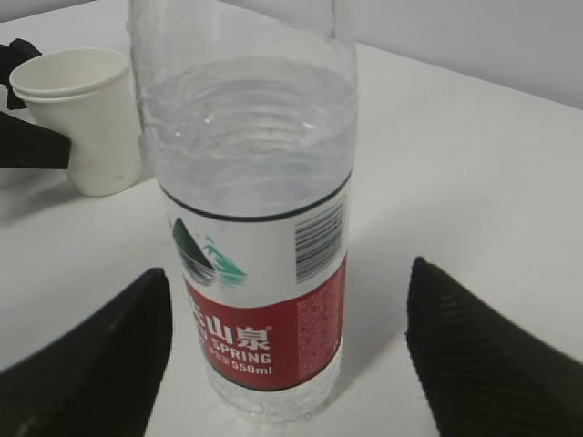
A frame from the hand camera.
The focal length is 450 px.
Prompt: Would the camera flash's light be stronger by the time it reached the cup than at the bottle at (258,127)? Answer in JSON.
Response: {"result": "no"}

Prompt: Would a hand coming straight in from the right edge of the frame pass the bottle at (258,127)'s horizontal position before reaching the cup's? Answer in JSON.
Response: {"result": "yes"}

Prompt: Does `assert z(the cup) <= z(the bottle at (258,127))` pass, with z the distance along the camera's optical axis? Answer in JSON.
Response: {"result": "no"}

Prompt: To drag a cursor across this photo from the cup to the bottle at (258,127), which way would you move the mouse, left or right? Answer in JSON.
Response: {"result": "right"}

